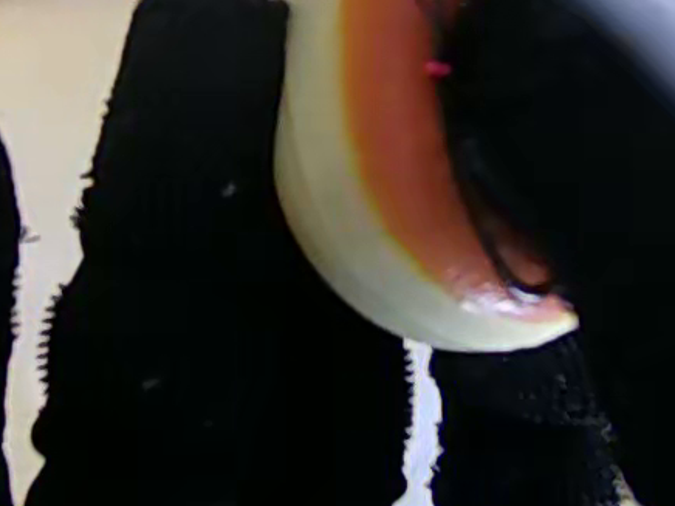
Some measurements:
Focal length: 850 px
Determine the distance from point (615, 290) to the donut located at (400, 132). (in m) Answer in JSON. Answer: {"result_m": 0.027}
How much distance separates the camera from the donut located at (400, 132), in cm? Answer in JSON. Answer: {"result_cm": 8.5}
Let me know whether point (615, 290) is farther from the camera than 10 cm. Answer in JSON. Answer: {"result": false}
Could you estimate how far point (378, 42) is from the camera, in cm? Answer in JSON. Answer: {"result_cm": 8.6}
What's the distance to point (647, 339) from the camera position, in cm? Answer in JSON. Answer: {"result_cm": 6.6}
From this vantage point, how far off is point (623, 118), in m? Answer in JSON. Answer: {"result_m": 0.071}
